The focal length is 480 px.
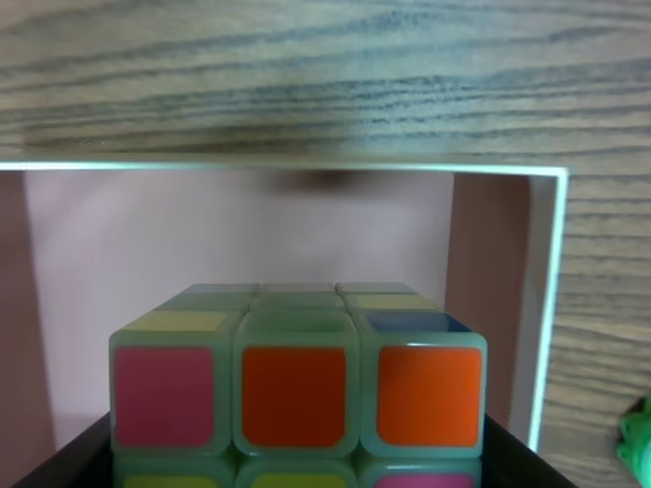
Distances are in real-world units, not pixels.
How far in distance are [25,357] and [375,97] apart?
0.621 ft

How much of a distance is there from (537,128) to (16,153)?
0.725ft

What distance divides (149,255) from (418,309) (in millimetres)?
152

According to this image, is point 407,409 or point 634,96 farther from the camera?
point 634,96

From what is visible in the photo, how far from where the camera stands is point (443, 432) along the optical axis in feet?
0.231

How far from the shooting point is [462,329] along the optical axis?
0.074 m

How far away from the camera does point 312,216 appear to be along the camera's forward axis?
0.205 meters

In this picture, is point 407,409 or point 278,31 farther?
point 278,31

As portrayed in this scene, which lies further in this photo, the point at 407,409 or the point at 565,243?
the point at 565,243

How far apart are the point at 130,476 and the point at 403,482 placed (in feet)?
0.132

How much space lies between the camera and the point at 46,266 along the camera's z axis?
0.686 feet

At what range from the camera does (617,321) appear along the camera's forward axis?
21.6 cm

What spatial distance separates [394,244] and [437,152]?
1.66 inches

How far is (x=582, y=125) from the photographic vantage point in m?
0.199

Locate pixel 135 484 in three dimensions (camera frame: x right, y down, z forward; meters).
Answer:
(-0.028, 0.035, 0.068)

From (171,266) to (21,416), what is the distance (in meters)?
0.092

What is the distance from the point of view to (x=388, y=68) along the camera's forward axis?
0.194 metres

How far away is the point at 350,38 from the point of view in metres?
0.192

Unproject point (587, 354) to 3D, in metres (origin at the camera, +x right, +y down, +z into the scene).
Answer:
(0.116, 0.050, 0.219)

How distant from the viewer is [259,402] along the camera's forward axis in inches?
2.67

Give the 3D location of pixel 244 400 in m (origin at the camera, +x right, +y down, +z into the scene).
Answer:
(-0.012, 0.023, 0.068)
